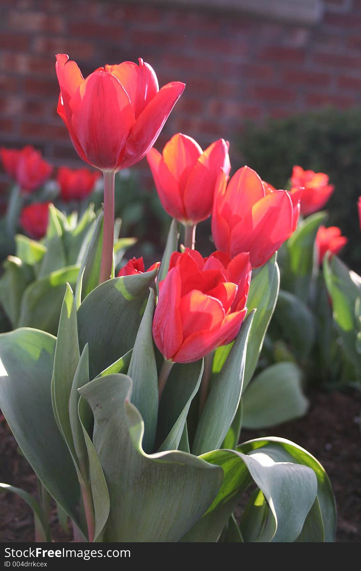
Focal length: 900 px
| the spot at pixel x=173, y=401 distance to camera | 701 millimetres |
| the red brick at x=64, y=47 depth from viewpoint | 2422 millimetres |
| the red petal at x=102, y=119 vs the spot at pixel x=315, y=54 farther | The spot at pixel x=315, y=54 |
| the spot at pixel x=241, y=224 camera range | 695 millimetres |
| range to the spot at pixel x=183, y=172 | 733 millimetres |
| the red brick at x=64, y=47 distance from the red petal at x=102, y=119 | 1869 millimetres |
